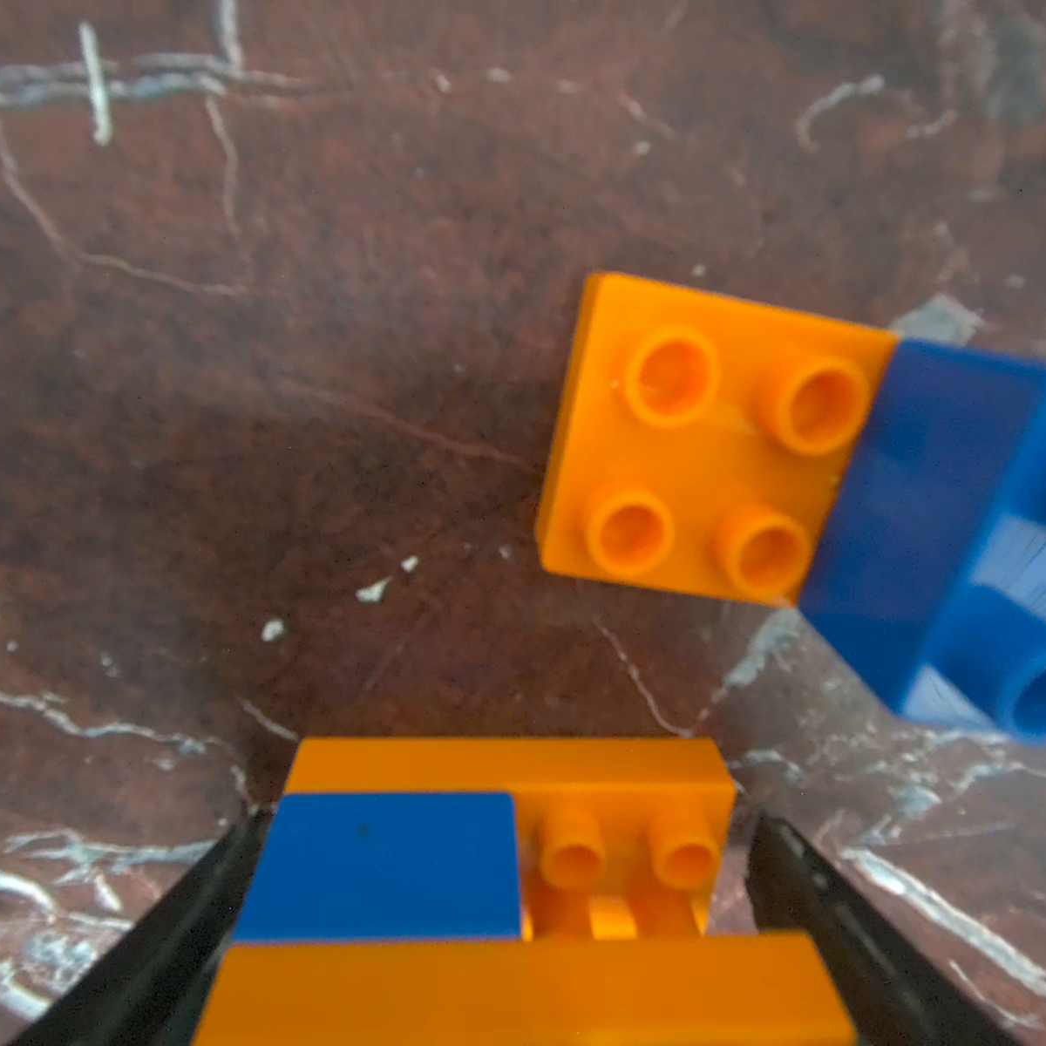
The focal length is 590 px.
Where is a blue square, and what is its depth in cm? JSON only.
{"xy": [378, 866], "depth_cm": 7.1}
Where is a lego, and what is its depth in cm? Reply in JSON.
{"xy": [675, 466], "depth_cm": 6.5}
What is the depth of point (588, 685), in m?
0.088
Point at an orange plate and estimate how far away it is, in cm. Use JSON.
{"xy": [709, 989], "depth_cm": 5.9}
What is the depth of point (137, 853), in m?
0.096
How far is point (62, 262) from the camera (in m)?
0.065
